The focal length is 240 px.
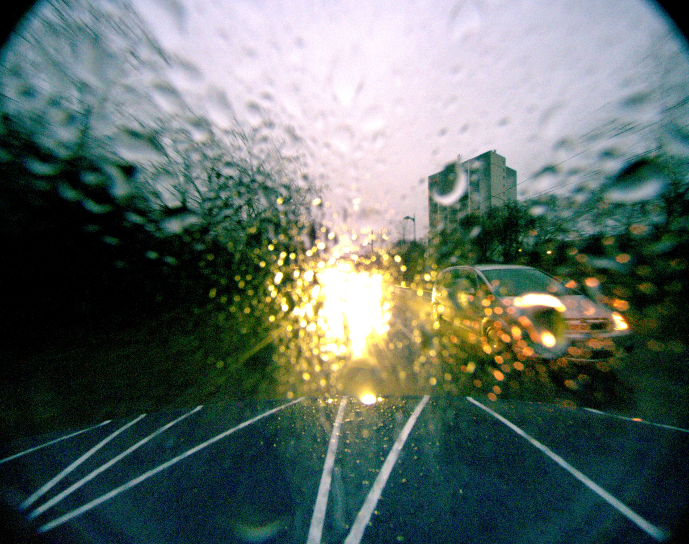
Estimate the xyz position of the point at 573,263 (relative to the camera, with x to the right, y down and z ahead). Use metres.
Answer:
(29.02, -1.45, 30.85)

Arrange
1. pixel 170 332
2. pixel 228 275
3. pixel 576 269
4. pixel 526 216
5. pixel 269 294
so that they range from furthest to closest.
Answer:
pixel 526 216, pixel 576 269, pixel 228 275, pixel 269 294, pixel 170 332

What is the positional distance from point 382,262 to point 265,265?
54.8 ft

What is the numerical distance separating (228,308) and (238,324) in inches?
92.8

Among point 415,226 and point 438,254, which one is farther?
point 438,254

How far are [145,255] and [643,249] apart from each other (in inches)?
1877

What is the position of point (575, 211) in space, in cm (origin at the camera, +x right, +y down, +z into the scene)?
(2346, -646, 2470)

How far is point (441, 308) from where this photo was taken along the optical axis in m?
5.99

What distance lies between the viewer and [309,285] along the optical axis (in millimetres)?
25874

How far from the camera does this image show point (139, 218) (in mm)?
7583

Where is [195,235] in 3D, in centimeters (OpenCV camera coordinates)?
(-752, -195, 1210)

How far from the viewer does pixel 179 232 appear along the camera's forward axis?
37.5ft

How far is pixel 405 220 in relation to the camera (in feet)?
69.7

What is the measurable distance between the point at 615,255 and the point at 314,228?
34.6 meters

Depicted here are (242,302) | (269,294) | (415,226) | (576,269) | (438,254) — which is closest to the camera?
(242,302)

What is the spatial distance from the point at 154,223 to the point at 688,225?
4307 centimetres

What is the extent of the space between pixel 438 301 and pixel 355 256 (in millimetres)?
58891

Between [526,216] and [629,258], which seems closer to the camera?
[629,258]

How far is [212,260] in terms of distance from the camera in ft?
47.2

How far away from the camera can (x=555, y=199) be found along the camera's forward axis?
30.5 m

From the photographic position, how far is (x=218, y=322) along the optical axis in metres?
7.36

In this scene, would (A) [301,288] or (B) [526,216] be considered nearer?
(A) [301,288]

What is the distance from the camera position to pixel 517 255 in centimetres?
4843
